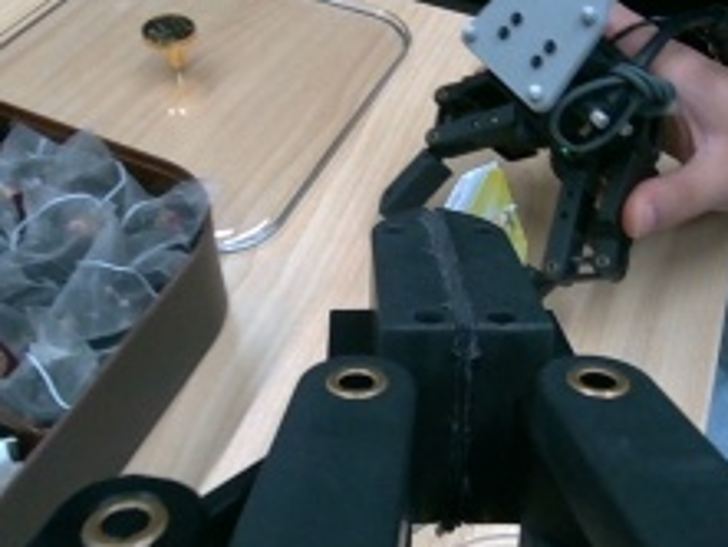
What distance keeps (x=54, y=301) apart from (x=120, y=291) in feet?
0.09

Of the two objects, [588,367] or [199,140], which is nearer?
[588,367]

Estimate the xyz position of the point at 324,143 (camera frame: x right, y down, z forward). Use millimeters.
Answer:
(-23, -77, 427)

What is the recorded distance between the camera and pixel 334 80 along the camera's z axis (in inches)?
18.32

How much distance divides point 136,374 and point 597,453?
23.7 centimetres

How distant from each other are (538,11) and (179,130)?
9.28 inches

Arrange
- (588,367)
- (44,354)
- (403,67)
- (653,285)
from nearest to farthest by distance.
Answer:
1. (588,367)
2. (44,354)
3. (653,285)
4. (403,67)

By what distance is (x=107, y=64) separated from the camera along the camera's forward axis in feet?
1.55

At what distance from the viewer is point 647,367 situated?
0.33 metres

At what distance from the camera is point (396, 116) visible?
0.44 meters

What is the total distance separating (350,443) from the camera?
0.07 meters

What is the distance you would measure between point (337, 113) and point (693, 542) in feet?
1.34

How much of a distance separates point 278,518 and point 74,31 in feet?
1.67

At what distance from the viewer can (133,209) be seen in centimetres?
30.3

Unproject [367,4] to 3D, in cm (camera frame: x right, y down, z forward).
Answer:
(0.3, -19.4, 52.1)

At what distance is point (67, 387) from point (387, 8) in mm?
371

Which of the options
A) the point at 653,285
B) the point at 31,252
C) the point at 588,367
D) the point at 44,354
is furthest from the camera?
the point at 653,285

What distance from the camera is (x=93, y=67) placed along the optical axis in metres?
0.47

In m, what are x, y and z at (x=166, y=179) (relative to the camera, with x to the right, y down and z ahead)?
(-0.088, -0.042, 0.322)

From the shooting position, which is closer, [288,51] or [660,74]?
[660,74]

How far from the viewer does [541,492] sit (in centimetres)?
8.1

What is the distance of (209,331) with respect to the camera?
1.064 ft

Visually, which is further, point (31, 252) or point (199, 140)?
point (199, 140)
